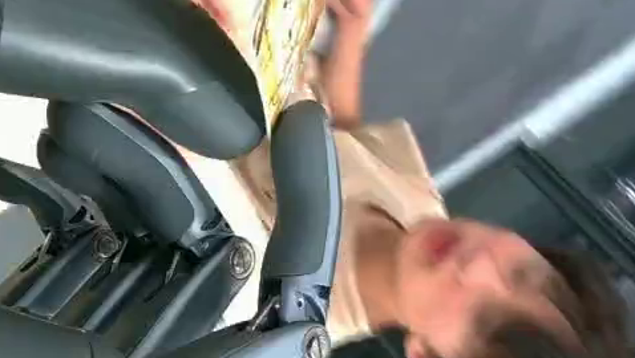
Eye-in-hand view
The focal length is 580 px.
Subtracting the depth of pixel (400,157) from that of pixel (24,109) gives -477 mm.
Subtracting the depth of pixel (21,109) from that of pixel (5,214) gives 93 mm.
